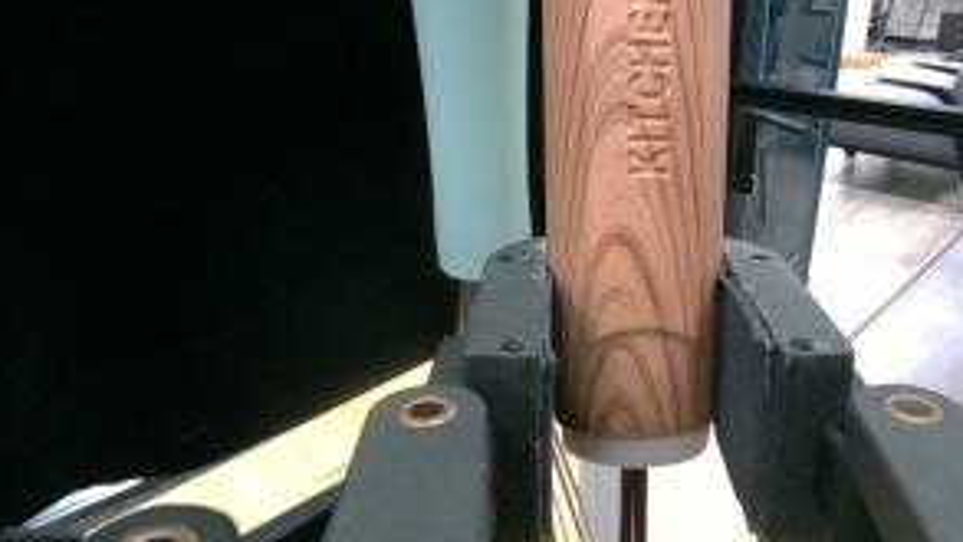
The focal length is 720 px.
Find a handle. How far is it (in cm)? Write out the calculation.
Location: (635, 133)
Edge pixels: (547, 172), (724, 172)
Size in pixels = 724 − 547 = 177 px
True size ≈ 2.3 cm
Depth = focal length × true size / size in pixels = 720 × 2.3 / 177 = 9.4 cm
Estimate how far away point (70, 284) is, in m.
1.027
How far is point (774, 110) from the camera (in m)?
1.172
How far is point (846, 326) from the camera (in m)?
2.102
